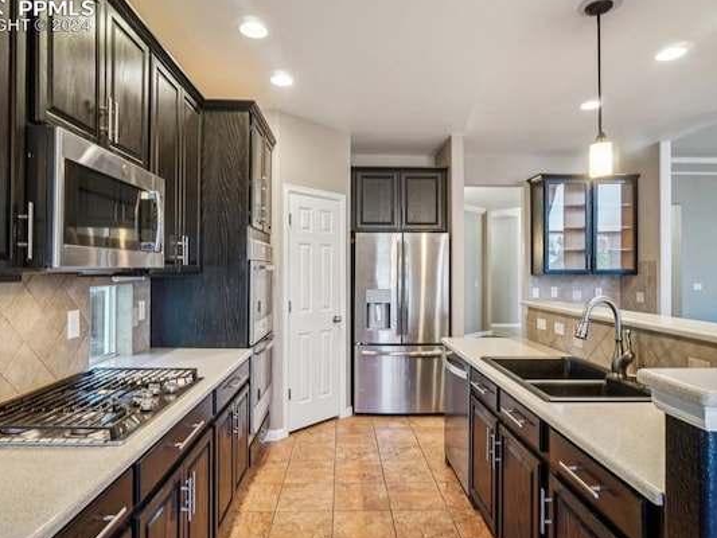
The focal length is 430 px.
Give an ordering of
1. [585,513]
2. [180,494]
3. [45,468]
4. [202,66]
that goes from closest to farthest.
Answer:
[45,468] < [585,513] < [180,494] < [202,66]

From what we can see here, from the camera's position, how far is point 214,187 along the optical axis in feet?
8.93

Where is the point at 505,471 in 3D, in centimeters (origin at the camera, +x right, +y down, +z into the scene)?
(66, 91, 193)

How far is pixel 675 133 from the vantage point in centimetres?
430

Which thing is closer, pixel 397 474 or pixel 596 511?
pixel 596 511

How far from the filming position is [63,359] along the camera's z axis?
184 centimetres

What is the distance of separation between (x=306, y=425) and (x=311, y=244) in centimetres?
159

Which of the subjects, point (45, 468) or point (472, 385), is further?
point (472, 385)

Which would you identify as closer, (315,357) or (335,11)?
(335,11)

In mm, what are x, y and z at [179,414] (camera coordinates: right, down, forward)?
(-624, 508, 1487)

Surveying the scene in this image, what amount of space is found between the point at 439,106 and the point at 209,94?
184 centimetres

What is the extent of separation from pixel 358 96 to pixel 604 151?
1.81 meters

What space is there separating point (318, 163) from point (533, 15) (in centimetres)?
211

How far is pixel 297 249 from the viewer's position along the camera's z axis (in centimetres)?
368

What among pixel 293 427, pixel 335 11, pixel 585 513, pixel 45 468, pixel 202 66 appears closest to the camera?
pixel 45 468

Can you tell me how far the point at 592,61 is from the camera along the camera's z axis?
279 centimetres

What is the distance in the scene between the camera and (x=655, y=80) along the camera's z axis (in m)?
3.09

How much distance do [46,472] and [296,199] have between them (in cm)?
288

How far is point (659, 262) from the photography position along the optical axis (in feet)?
14.9

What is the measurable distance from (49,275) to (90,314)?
0.42m

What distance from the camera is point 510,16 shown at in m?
2.28

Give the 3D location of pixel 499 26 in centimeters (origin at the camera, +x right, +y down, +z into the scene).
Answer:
(77, -133, 237)

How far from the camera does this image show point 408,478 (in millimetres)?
2878
